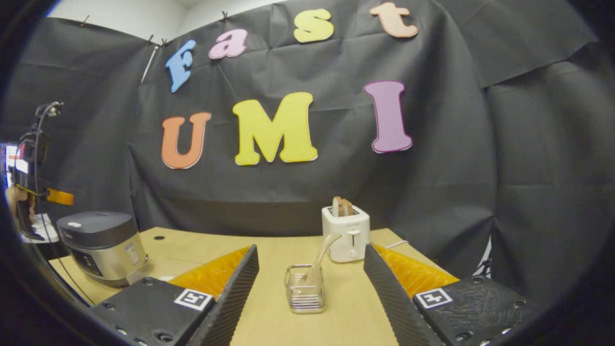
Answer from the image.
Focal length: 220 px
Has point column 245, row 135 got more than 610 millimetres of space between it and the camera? Yes
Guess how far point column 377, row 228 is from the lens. 843 millimetres
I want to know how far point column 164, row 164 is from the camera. 967 millimetres
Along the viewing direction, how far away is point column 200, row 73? 973 millimetres
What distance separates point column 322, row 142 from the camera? 805 millimetres
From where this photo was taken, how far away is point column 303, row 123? 818 millimetres
